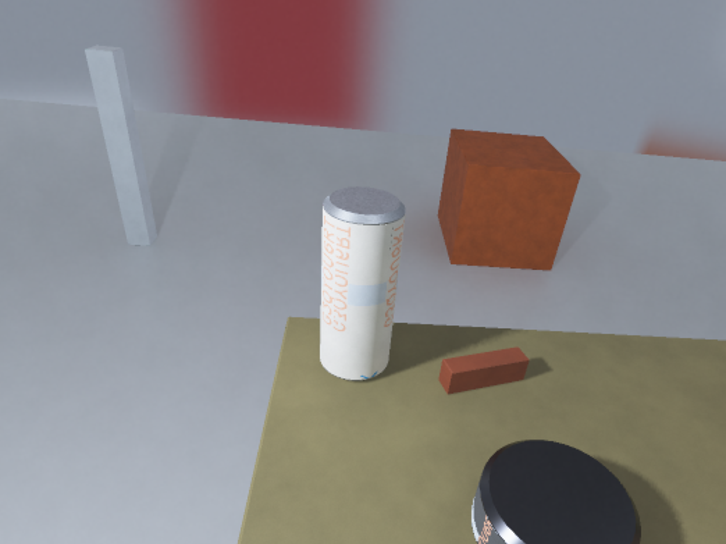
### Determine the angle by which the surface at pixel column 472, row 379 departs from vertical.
0 deg

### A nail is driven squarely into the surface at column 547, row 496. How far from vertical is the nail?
0 deg

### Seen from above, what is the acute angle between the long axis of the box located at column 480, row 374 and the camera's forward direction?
71 deg

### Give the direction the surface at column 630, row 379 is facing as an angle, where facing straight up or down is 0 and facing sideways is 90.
0 deg

